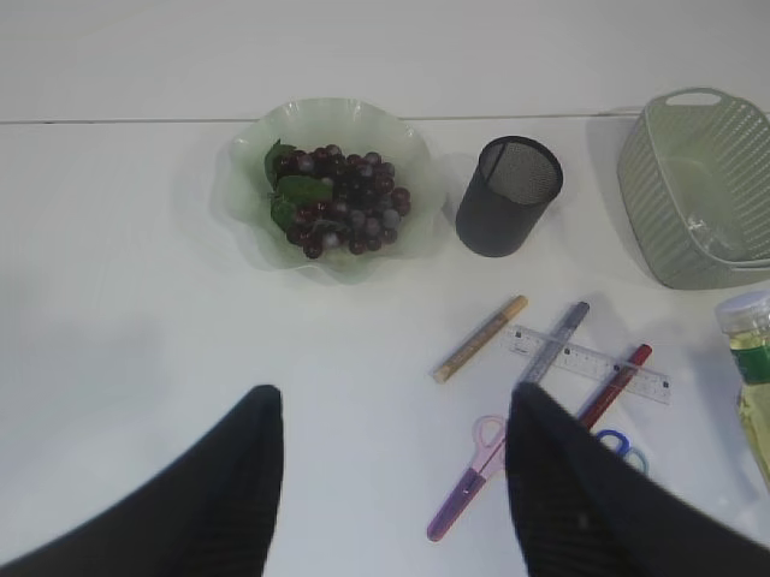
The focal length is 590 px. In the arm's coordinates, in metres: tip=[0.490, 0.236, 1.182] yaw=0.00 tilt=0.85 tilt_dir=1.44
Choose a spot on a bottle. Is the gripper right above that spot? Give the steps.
Bottle: at (752, 331)
Spot straight below the gripper: (315, 533)
Error right in the image ≈ 0.310 m
Error up in the image ≈ 0.137 m
Image right, in the arm's axes = (cos(yaw), sin(yaw)) = (cos(0.00), sin(0.00)) = (1.000, 0.000)
Image up, in the arm's axes = (-sin(yaw), cos(yaw)) = (0.000, 1.000)
Move = error right × image right + error up × image up = 0.310 × (1.000, 0.000) + 0.137 × (0.000, 1.000) = (0.310, 0.137) m
New position = tip + move = (0.490, 0.236) + (0.310, 0.137) = (0.800, 0.373) m
Distance to move = √(0.310² + 0.137²) = 0.339 m
Lined up (within 0.02 m)? 0.339 ≥ 0.02, so no
